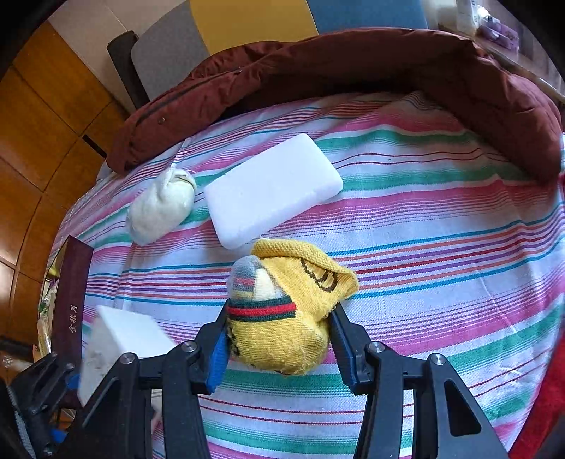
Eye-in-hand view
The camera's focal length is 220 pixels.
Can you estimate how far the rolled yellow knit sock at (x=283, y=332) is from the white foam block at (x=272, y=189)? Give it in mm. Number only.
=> 99
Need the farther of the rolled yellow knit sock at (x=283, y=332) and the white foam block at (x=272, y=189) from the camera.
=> white foam block
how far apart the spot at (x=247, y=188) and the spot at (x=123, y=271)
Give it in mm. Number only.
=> 181
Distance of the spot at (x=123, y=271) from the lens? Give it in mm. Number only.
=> 202
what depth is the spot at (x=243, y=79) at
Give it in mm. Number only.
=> 207
